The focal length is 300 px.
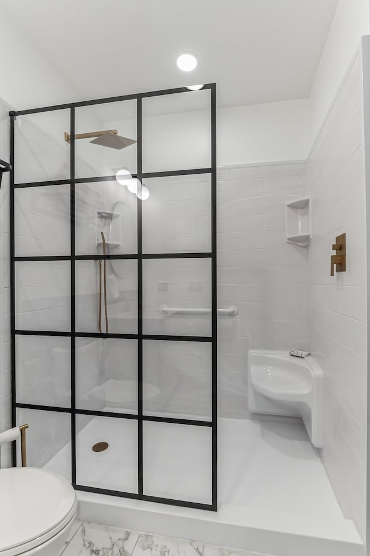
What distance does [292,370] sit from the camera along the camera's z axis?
2268mm

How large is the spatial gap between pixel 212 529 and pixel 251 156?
2.39m

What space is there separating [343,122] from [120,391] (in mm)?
1684

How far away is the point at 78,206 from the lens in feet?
5.14

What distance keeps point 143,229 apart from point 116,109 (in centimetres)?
61

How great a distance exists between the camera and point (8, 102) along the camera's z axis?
1593mm

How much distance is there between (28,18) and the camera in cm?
165

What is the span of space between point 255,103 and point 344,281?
68.2 inches

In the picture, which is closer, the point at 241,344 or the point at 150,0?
the point at 150,0

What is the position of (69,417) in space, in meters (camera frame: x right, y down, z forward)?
(-0.59, 0.72, 1.57)

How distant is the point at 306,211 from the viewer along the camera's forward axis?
2.31 metres

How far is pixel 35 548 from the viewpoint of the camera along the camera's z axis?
93 cm

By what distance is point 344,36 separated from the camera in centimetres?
147

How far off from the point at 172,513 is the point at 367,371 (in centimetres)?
106

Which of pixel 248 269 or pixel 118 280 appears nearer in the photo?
pixel 118 280

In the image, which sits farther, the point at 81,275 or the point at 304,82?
the point at 304,82

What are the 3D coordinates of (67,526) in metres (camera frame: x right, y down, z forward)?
(-0.40, 0.84, 1.03)

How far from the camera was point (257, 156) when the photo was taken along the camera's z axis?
2426 millimetres

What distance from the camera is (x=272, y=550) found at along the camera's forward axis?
4.25ft

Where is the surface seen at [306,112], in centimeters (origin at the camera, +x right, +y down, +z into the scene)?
(94, -128, 236)

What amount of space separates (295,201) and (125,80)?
4.90 feet
